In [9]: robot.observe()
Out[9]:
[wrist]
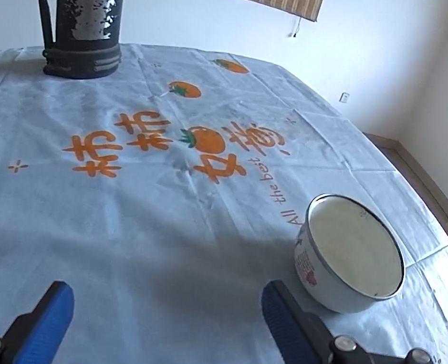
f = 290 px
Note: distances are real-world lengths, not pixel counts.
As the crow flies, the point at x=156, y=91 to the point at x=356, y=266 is 0.359 metres.
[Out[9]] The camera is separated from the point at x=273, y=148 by 0.386 metres.
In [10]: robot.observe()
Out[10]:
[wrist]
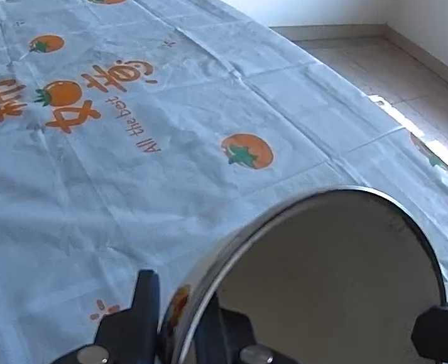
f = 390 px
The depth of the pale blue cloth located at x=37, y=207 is 0.292 metres.
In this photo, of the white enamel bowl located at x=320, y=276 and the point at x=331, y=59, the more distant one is the point at x=331, y=59.
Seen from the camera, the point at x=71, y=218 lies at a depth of 0.291 metres.
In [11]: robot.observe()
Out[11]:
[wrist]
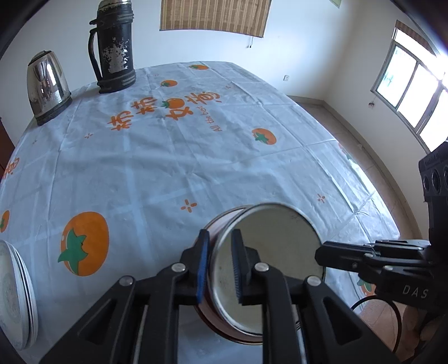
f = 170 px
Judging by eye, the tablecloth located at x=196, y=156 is 0.271 metres from the camera.
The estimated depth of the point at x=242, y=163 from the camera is 0.275 metres.
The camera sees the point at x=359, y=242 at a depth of 0.221 metres.
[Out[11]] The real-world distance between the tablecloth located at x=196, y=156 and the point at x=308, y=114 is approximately 0.403 metres.
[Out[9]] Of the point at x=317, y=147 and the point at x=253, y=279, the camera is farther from the point at x=317, y=147.
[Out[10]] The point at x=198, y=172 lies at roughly 0.355 metres from the camera.
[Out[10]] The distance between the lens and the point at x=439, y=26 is 2.714 metres.
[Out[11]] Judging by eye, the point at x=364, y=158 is 1.945 metres from the camera.
